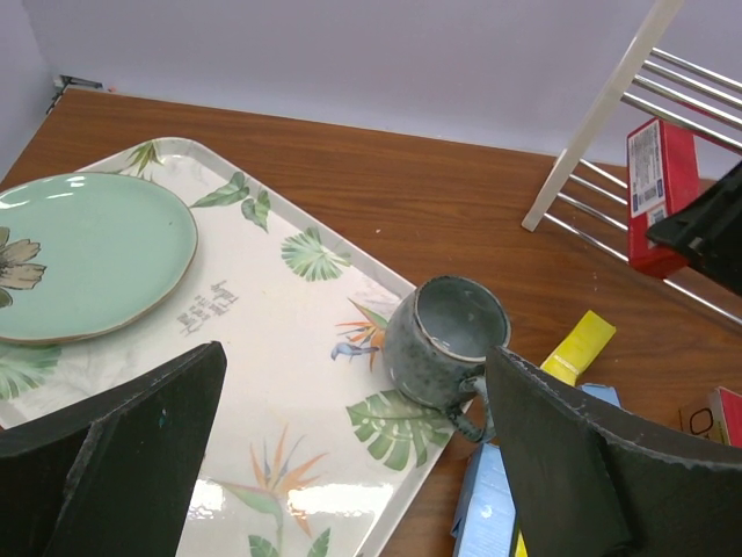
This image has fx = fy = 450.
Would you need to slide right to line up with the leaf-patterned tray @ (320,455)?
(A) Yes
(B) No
(B) No
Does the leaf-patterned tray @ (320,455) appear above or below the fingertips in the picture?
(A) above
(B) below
(B) below
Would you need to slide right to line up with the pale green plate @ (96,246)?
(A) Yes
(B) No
(B) No
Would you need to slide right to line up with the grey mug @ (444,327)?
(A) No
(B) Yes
(B) Yes
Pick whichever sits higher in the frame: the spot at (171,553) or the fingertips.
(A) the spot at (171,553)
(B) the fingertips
(B) the fingertips
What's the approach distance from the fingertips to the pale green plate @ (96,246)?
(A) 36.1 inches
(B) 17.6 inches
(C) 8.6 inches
(C) 8.6 inches
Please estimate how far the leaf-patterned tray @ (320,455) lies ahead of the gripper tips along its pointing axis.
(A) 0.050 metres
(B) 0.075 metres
(A) 0.050 metres
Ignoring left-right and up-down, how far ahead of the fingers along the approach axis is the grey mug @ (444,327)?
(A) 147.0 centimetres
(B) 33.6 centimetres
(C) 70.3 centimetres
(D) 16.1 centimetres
(D) 16.1 centimetres
